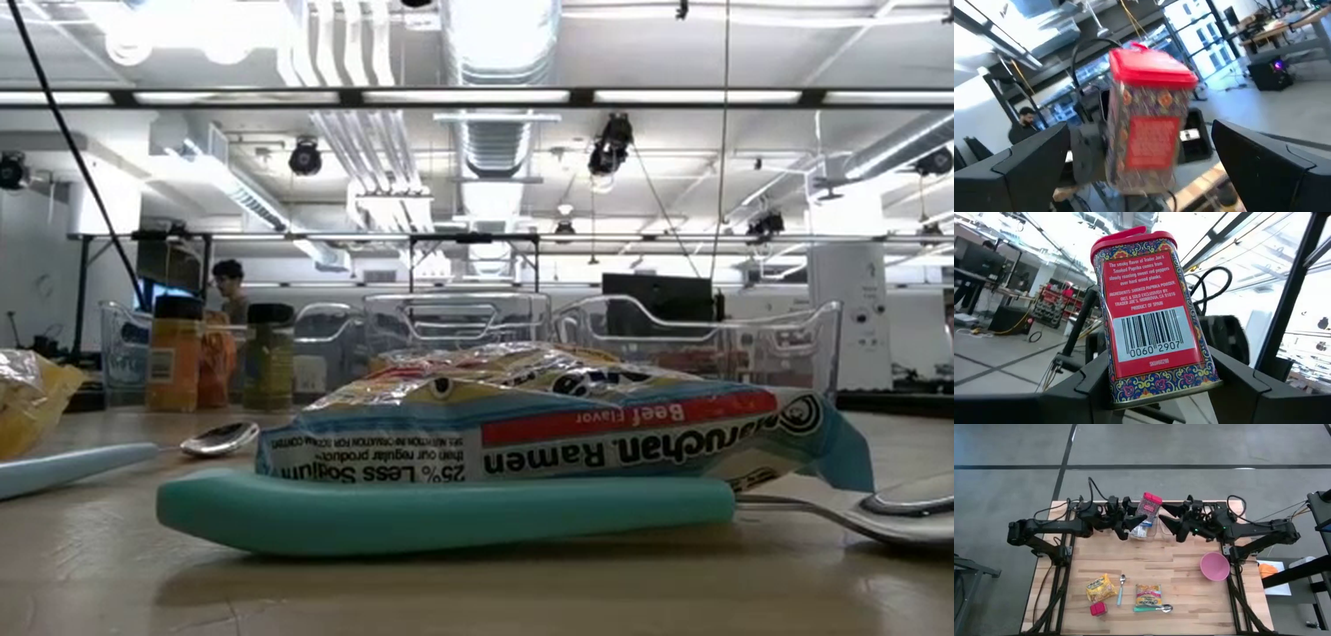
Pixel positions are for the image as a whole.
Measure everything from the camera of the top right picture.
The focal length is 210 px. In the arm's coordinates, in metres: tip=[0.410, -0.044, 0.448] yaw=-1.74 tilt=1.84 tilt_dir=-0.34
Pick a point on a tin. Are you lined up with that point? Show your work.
Tin: at (1146, 129)
Where the gripper would land if lowered straight down: (1146, 131)
Offset right in the image ≈ 0.000 m
Offset up in the image ≈ 0.010 m
Image right, in the arm's axes = (cos(yaw), sin(yaw)) = (cos(-1.74), sin(-1.74)) = (-0.168, -0.986)
Image up, in the arm's axes = (-sin(yaw), cos(yaw)) = (0.986, -0.168)
Move = offset right × image right + offset up × image up = 0.000 × (-0.168, -0.986) + 0.010 × (0.986, -0.168) = (0.010, -0.002) m
New position = tip + move = (0.410, -0.044) + (0.010, -0.002) = (0.420, -0.046) m
Length of the move = √(0.010² + (-0.002)²) = 0.010 m
Lined up (within 0.02 m)? 0.010 < 0.02, so yes
